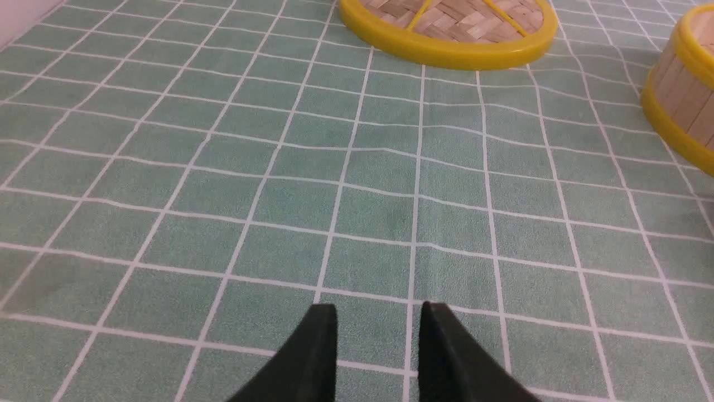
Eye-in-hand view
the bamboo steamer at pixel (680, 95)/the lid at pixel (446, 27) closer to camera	The bamboo steamer
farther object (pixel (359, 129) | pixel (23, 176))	Pixel (359, 129)
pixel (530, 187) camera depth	34.3 cm
